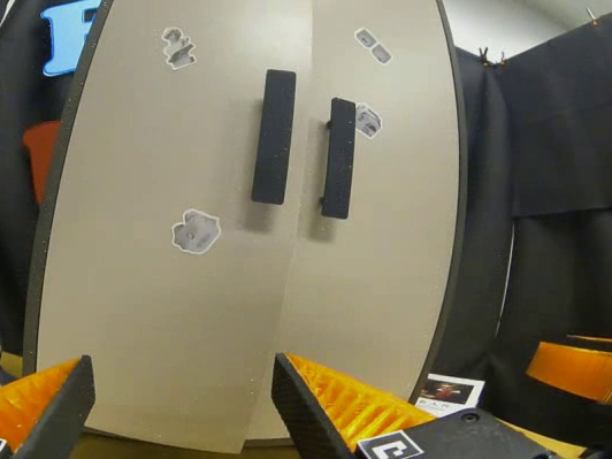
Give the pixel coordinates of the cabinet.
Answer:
[246,160]

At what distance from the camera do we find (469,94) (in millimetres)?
1225

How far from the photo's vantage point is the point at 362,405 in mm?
118

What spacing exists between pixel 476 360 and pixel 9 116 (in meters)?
1.916

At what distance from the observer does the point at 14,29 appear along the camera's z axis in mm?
745

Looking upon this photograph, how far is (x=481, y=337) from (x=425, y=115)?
1.171 meters

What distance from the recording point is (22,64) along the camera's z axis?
769 mm

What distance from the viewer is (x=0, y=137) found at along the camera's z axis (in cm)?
75.6

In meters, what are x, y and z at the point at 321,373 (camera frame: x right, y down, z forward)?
(0.010, 0.068, 0.146)

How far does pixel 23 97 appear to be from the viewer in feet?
2.551

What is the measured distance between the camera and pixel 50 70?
0.775m

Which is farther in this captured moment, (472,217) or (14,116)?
(472,217)

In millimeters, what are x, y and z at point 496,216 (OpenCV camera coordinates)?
(726, -34, 1256)

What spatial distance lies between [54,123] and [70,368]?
3.066 feet

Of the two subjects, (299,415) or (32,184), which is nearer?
(299,415)

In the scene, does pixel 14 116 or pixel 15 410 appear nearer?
pixel 15 410

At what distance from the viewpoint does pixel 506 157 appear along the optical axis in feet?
4.124

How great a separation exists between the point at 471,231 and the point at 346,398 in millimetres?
1251
